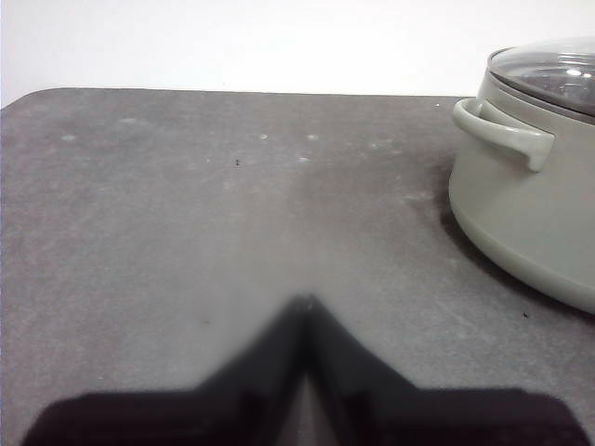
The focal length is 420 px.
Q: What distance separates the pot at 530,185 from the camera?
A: 269 millimetres
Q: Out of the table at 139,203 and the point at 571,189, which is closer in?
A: The point at 571,189
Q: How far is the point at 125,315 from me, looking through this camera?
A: 282 millimetres
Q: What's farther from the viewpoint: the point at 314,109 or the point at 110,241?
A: The point at 314,109
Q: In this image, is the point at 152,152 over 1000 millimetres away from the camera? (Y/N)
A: N
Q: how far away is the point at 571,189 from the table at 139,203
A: 348 millimetres
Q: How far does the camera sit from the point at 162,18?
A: 656 millimetres
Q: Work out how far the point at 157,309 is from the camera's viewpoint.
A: 287 millimetres
